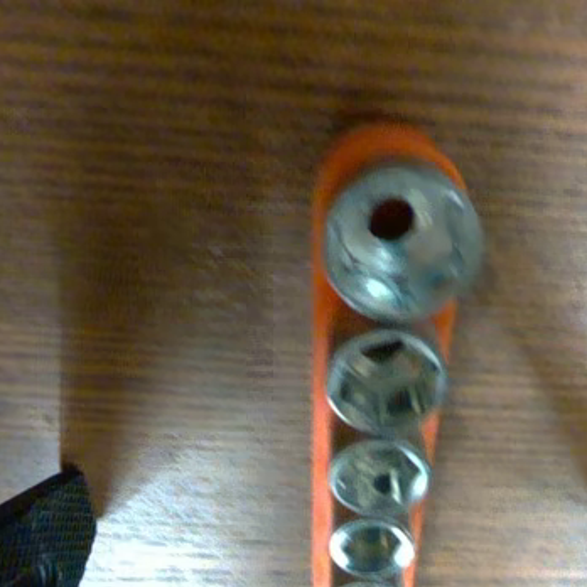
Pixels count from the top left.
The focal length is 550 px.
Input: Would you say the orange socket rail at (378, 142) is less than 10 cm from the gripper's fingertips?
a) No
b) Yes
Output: b
